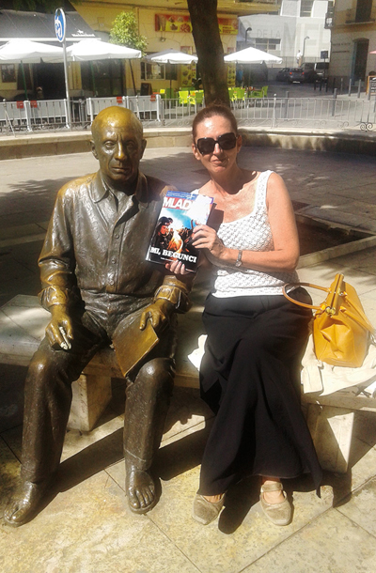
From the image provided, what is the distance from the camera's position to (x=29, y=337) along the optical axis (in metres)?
3.16

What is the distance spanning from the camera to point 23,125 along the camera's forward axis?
15352mm

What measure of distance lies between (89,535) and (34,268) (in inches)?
168

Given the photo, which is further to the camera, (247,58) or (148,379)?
(247,58)

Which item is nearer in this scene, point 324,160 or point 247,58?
point 324,160

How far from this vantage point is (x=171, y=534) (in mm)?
2535

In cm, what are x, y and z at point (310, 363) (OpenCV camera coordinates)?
(61, 39, 264)

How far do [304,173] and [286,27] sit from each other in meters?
51.5

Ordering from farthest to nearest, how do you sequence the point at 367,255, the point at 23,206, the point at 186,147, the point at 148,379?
the point at 186,147, the point at 23,206, the point at 367,255, the point at 148,379

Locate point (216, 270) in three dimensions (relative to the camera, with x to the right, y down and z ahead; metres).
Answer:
(0.16, -0.09, 2.93)

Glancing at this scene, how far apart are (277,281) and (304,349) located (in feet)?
1.24

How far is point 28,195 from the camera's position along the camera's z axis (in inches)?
391

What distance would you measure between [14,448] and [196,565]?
1362 millimetres

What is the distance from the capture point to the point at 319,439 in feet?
9.51

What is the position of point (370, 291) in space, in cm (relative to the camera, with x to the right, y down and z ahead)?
(182, 5, 529)

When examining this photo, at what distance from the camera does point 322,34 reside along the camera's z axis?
5706cm

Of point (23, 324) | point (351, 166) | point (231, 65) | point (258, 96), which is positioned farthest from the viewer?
point (231, 65)

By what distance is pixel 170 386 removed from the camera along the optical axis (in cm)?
267

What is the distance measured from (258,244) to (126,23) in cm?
2371

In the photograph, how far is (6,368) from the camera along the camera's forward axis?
4.15 metres

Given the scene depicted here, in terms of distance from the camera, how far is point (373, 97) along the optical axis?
26406 millimetres

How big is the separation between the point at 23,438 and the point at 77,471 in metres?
0.50
